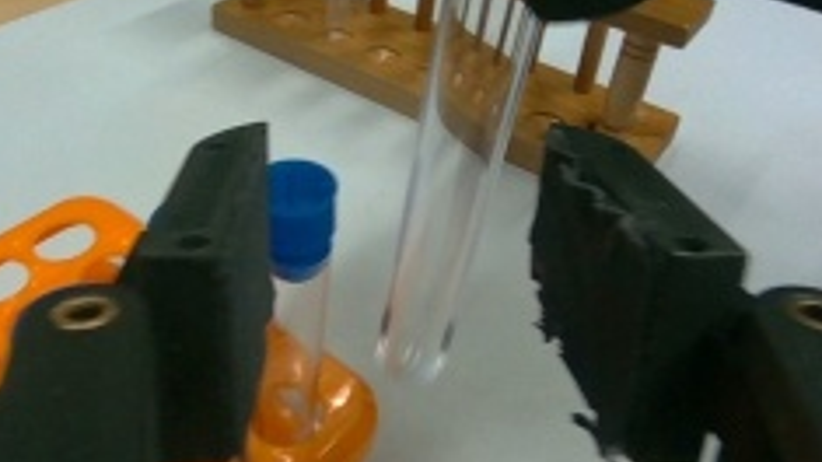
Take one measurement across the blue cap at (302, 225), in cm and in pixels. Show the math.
True span ≈ 2.2 cm
Opposite edges: (302, 162), (302, 278)
Span in pixels = 278 - 162 = 116 px
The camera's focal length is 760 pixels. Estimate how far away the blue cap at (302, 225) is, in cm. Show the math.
Depth = focal length × true span / span in pixels = 760 × 2.2 / 116 = 14.4 cm
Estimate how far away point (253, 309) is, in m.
0.09
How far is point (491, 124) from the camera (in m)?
0.11
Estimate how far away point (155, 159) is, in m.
0.34
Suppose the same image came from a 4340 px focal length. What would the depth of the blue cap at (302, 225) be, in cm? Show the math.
Depth = focal length × true span / span in pixels = 4340 × 2.2 / 116 = 82.3 cm
